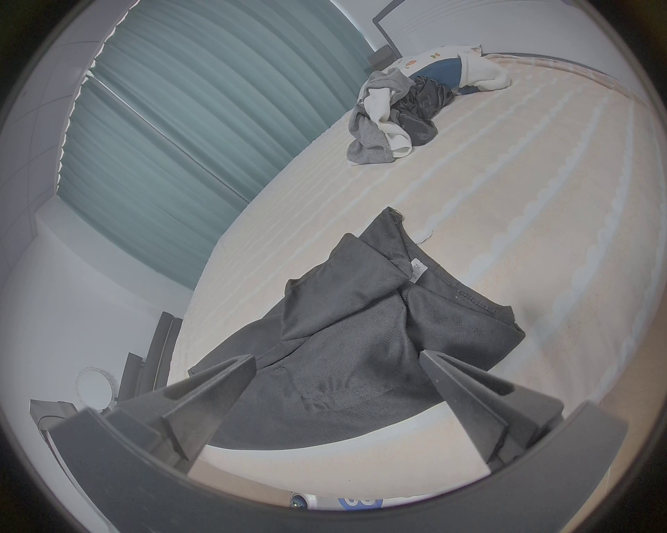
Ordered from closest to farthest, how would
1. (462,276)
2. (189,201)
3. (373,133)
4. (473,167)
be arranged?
(462,276)
(473,167)
(373,133)
(189,201)

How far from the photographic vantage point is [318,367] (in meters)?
0.176

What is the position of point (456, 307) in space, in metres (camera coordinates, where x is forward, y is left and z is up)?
(0.132, -0.104, -0.034)

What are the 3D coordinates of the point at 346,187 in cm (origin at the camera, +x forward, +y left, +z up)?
(37.0, -2.9, 16.9)

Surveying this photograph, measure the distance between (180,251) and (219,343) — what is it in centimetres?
207.6

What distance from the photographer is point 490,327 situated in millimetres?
106

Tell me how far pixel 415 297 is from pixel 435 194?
0.148 meters

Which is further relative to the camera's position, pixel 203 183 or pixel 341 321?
pixel 203 183

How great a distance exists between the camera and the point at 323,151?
0.712 meters

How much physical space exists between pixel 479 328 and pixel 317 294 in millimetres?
192

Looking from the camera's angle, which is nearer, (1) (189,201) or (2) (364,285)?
(2) (364,285)

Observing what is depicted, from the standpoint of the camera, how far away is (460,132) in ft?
0.764

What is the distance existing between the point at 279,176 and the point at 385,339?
1.328m

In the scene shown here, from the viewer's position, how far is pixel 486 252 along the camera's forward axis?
13.7 cm

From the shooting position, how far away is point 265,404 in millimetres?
204

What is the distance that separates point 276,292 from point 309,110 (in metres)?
1.584

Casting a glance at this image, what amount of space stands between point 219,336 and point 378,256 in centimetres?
48.1

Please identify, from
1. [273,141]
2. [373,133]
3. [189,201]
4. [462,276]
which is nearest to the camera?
[462,276]

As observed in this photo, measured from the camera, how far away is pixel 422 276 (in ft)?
0.555

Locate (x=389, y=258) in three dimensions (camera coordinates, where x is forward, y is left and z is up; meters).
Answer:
(0.206, -0.066, 0.009)

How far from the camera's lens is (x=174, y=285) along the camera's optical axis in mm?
1967

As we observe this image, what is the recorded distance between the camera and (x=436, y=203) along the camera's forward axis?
0.662ft
